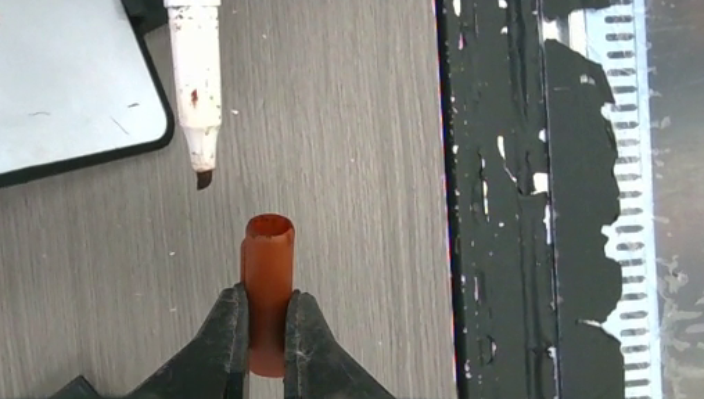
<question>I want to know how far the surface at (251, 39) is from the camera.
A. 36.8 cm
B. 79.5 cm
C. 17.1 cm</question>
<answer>A.</answer>
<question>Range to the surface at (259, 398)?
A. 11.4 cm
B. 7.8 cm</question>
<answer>B.</answer>
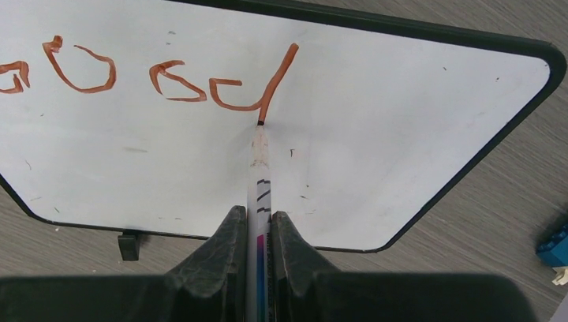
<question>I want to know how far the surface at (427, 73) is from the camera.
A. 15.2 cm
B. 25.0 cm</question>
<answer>A.</answer>
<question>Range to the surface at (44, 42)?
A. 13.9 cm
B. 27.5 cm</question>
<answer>A.</answer>
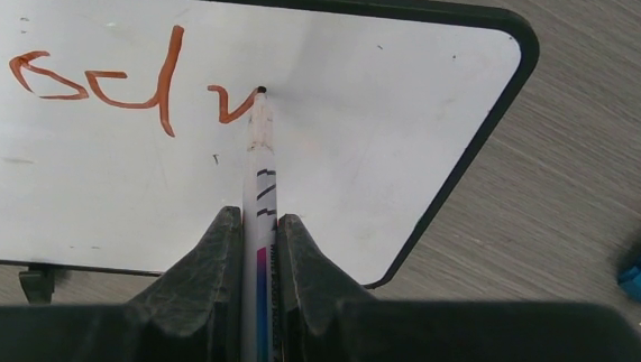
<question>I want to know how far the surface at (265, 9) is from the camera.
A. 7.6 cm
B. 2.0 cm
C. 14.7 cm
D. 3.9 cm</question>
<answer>C.</answer>
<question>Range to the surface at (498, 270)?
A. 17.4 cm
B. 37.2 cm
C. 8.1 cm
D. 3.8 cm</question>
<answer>B.</answer>
